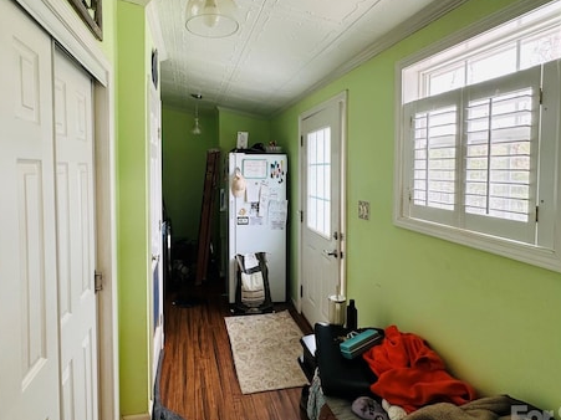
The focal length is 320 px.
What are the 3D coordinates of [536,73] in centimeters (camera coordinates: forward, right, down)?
(109, 81, -45)

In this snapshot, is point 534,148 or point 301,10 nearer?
point 534,148

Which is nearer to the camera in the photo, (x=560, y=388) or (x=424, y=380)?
(x=560, y=388)

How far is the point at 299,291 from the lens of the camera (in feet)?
11.1

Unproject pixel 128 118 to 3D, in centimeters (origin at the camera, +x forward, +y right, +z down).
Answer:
(157, -82, -50)

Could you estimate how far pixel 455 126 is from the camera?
4.61ft

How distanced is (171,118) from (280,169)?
2.19 meters

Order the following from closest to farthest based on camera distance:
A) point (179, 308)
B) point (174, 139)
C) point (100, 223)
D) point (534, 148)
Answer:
1. point (534, 148)
2. point (100, 223)
3. point (179, 308)
4. point (174, 139)

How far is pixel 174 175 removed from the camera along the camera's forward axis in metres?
4.64

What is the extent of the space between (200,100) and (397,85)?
2783 mm

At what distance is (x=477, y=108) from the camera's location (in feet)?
4.29

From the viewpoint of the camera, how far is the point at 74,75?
1084 millimetres

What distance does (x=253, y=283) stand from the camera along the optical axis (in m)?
3.40

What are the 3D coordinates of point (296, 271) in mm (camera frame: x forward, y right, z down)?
(3454, 136, 622)

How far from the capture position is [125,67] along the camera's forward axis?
4.96 ft

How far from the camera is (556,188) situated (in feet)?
3.50

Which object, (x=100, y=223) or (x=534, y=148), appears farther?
(x=100, y=223)

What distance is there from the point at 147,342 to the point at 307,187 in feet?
6.46

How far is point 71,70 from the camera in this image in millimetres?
1057

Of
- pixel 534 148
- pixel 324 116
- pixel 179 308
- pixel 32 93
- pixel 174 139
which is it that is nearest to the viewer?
pixel 32 93

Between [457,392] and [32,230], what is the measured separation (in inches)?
62.1

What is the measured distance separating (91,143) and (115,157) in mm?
203

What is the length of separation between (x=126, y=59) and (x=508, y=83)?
65.9 inches
